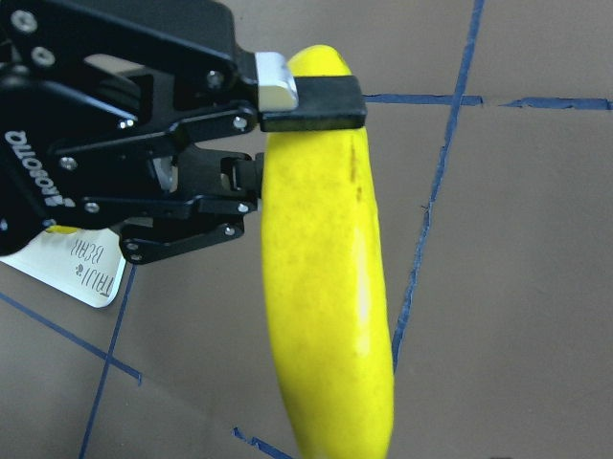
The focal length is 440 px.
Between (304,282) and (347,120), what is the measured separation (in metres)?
0.059

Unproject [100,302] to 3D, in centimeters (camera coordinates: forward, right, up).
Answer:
(65.1, -30.5, -11.0)

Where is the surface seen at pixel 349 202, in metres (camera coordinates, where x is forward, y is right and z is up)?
(0.152, 0.014, 0.009)

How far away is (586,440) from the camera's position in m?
0.336

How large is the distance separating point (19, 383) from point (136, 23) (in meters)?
0.797

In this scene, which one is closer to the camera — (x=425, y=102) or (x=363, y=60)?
(x=425, y=102)

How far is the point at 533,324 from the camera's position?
0.368 metres

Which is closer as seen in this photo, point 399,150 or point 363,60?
point 399,150

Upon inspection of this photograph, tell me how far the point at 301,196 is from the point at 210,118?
4.1 cm

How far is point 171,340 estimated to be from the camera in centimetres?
57.1

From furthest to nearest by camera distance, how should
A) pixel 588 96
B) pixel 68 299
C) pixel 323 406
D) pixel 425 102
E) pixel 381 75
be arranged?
pixel 68 299
pixel 381 75
pixel 425 102
pixel 588 96
pixel 323 406

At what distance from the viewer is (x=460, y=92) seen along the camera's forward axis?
0.435 metres

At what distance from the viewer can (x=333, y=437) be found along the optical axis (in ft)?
0.499

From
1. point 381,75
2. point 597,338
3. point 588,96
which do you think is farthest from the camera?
point 381,75

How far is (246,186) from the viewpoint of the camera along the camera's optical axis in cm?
20.0

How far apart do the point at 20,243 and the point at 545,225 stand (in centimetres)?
37.5

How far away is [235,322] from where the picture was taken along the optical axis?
1.718 feet

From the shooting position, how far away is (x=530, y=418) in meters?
0.358

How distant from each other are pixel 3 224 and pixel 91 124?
6.4 cm

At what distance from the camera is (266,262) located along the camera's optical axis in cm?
16.2

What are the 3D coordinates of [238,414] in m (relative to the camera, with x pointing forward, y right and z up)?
(0.499, -0.078, -0.211)

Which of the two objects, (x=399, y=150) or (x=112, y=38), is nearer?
(x=112, y=38)

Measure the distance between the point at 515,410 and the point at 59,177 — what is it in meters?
0.371
